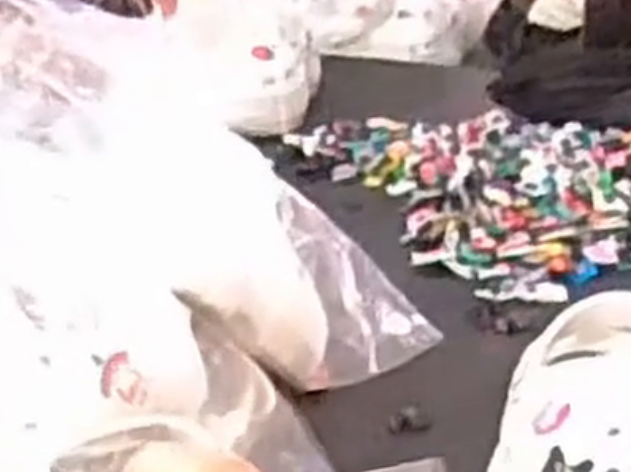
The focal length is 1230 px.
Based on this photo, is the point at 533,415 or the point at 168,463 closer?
the point at 168,463

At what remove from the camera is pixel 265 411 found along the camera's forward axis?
0.712m

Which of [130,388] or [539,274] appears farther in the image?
[539,274]

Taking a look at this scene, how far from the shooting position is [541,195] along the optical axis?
1.157 m

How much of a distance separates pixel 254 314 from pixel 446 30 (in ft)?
4.640

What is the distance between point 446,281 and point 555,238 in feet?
0.379

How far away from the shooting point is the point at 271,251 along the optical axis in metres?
0.735

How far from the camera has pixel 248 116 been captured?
1440mm

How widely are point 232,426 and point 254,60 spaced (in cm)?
85.5

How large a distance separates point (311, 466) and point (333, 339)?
5.58 inches

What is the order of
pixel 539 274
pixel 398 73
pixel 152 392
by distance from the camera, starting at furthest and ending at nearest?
1. pixel 398 73
2. pixel 539 274
3. pixel 152 392

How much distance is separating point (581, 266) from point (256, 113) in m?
0.513

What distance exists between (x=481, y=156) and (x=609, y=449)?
659 millimetres

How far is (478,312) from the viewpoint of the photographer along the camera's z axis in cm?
100.4

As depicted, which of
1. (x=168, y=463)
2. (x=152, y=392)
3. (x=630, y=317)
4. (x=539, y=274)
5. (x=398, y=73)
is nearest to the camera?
(x=168, y=463)

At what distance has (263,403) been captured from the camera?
0.713m

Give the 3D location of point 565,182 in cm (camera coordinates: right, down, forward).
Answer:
(24.2, -5.0, 121.1)

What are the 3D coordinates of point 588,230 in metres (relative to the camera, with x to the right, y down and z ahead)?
(0.249, -0.004, 1.136)

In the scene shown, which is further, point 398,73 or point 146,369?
point 398,73

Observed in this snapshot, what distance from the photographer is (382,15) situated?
83.94 inches

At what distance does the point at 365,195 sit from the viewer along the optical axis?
1245 millimetres

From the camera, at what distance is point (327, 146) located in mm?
1364

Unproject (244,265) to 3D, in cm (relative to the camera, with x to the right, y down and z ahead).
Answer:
(-4.1, 1.7, 71.3)
